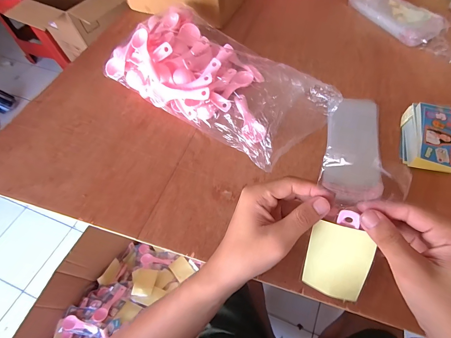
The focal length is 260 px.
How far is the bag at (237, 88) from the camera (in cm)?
44.5
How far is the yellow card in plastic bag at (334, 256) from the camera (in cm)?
27.1
